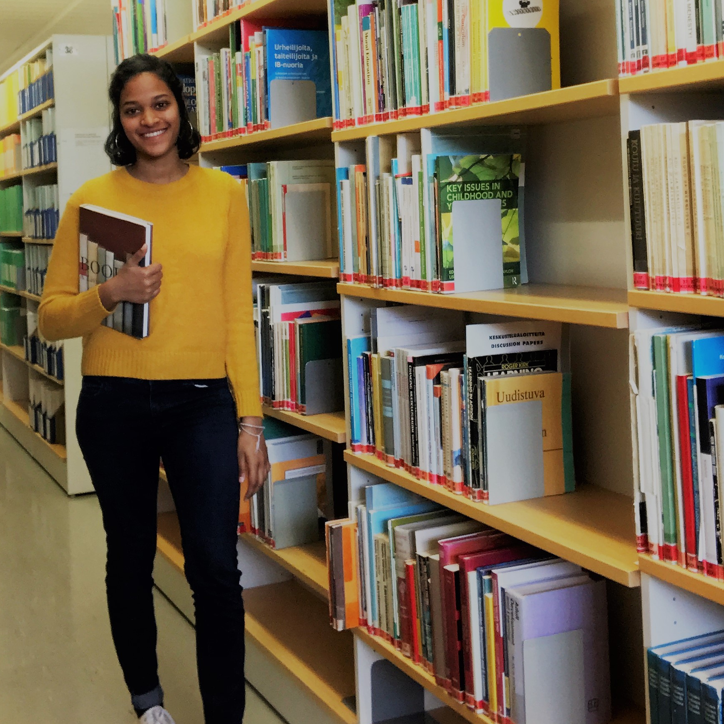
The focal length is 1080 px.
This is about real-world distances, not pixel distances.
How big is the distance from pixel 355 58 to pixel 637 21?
0.96 meters

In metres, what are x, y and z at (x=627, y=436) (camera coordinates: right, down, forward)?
(0.52, 0.14, 2.09)

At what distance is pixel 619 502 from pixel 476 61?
33.7 inches

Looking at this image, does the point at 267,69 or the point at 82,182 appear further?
the point at 82,182

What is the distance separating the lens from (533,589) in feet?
6.26

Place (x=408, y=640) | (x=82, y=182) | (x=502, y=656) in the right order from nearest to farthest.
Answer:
(x=502, y=656) < (x=408, y=640) < (x=82, y=182)

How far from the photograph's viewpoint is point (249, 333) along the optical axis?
2401 millimetres

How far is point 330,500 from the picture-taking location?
2.99 m

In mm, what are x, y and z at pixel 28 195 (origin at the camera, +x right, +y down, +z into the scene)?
(-1961, -978, 6322)

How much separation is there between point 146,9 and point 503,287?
223 cm

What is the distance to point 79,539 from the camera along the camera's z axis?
15.2 ft

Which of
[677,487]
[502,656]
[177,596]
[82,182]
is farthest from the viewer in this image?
[82,182]

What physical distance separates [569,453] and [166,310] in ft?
2.93

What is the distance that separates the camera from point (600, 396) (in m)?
2.17

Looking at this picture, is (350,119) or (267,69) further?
(267,69)

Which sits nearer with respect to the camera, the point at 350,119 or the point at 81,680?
the point at 350,119

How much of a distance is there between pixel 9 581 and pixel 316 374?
1.92 meters

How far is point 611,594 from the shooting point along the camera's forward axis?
2240mm

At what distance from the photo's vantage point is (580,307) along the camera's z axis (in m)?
1.69

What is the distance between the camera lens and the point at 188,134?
248 centimetres

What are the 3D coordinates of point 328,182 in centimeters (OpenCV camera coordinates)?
(-9, -50, 297)

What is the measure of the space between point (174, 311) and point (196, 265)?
0.36ft

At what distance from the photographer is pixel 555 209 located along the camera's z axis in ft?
7.32
